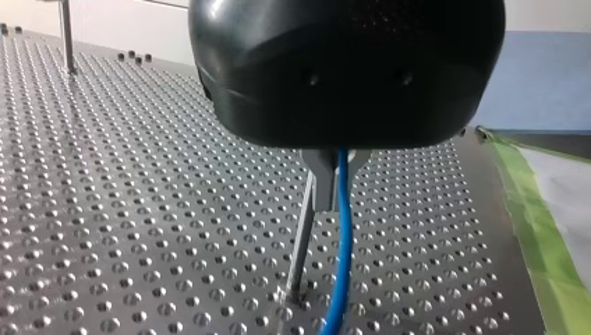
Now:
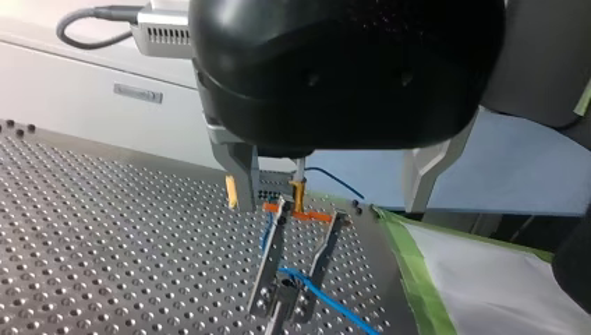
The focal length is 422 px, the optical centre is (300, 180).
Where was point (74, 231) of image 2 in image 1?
[174, 127]
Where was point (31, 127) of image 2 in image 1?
[148, 56]
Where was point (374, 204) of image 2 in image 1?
[481, 126]
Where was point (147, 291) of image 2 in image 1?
[230, 171]
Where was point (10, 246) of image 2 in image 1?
[119, 132]
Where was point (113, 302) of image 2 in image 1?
[199, 176]
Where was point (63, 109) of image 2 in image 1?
[183, 58]
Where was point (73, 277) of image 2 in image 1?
[168, 156]
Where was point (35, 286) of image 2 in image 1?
[135, 160]
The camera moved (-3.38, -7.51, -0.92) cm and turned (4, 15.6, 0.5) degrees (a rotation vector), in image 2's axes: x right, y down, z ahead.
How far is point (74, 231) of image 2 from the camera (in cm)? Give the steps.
Same point in image 1: (174, 127)
Lens distortion: small
Without the rotation = (174, 127) rotated by (-4, -15.6, -0.5) degrees = (35, 154)
Parallax in y = 154 - 231 = -77 px
Pixels from centre = 154 - 180 = -26 px
Depth = (focal length × move down - pixels from centre × move ahead) / parallax = (422 × (-7.51) - (-26) × (-0.92)) / (-77) = (-3169.22 - 23.92) / (-77) = -3193.14 / (-77) = 41.5 cm
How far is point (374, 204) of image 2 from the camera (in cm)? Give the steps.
Same point in image 1: (481, 126)
Lens distortion: small
Without the rotation = (481, 126) rotated by (-4, -15.6, -0.5) degrees = (355, 158)
Parallax in y = 158 - 204 = -46 px
Pixels from centre = 158 - 180 = -22 px
Depth = (focal length × move down - pixels from centre × move ahead) / parallax = (422 × (-7.51) - (-22) × (-0.92)) / (-46) = (-3169.22 - 20.24) / (-46) = -3189.46 / (-46) = 69.3 cm
